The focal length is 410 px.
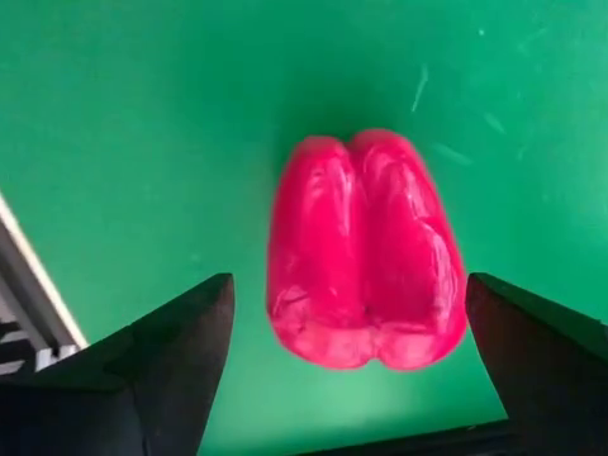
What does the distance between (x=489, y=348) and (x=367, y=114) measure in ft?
0.33

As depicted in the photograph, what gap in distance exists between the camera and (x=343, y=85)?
0.16 meters

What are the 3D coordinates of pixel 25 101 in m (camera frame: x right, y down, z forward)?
(-0.108, -0.049, 0.164)

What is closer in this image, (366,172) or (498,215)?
(366,172)

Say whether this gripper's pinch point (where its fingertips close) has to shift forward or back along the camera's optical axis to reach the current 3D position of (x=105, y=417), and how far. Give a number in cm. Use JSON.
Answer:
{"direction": "back", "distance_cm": 5.4}

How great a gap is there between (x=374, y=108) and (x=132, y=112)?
0.10 meters

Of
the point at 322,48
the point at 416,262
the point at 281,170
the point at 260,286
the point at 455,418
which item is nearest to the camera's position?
the point at 416,262

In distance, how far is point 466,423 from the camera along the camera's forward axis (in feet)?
0.76

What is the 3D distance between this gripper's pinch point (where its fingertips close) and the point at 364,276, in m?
0.02

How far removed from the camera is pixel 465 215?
0.582 feet

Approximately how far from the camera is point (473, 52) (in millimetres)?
149

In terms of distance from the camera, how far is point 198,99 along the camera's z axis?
161 millimetres

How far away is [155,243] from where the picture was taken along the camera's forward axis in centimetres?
18.9

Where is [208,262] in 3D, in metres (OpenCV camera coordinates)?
(-0.044, 0.016, 0.192)

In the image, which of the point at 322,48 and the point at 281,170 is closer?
the point at 322,48

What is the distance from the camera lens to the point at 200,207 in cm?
18.0

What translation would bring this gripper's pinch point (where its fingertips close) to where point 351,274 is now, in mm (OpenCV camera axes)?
(-1, -4, 15)

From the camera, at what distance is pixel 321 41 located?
150mm

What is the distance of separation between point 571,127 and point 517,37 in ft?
0.14

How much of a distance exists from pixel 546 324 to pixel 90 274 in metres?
0.19

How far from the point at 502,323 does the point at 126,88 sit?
5.98 inches

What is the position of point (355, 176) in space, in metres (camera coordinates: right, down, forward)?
(0.016, -0.016, 0.129)

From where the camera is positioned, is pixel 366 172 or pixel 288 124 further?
pixel 288 124

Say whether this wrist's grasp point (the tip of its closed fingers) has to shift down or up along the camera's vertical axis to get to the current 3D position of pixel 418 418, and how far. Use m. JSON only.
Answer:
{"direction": "down", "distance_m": 0.091}

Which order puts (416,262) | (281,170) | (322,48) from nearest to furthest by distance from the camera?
1. (416,262)
2. (322,48)
3. (281,170)

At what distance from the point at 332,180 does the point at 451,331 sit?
0.191ft

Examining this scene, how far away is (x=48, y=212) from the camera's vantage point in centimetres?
18.4
